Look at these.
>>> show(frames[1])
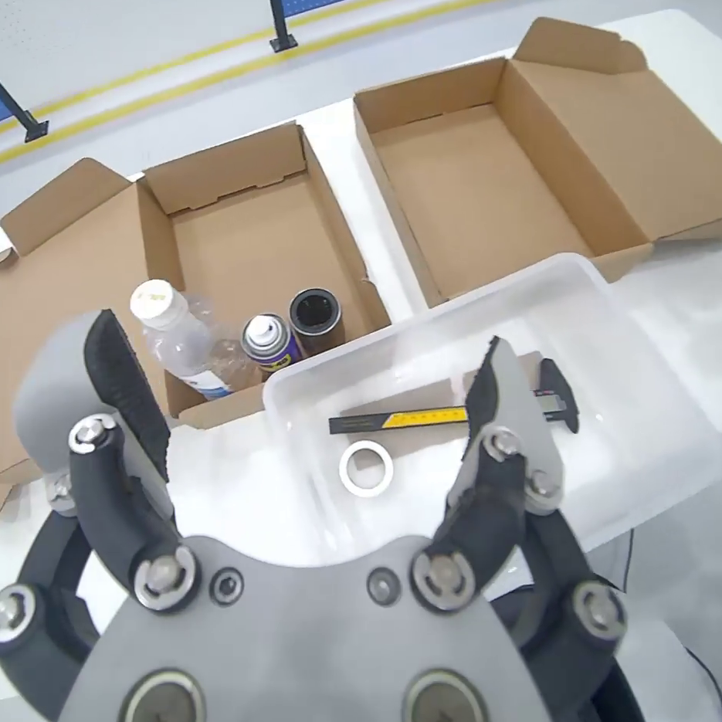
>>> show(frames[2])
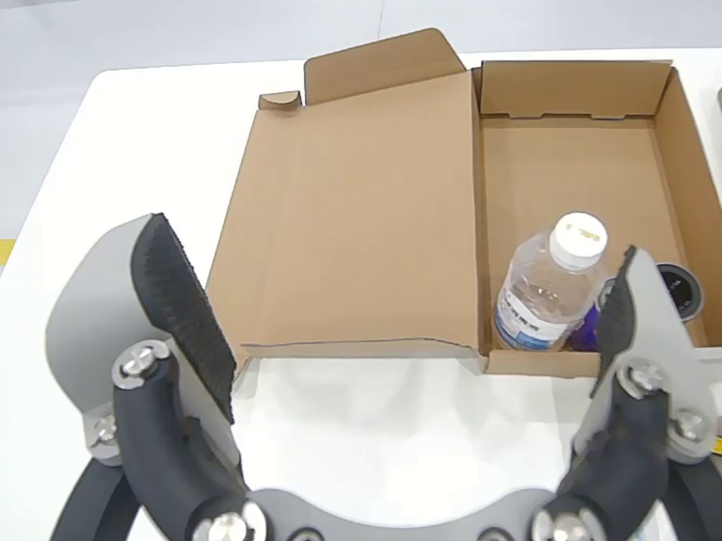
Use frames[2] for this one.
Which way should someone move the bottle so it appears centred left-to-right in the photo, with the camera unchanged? Left
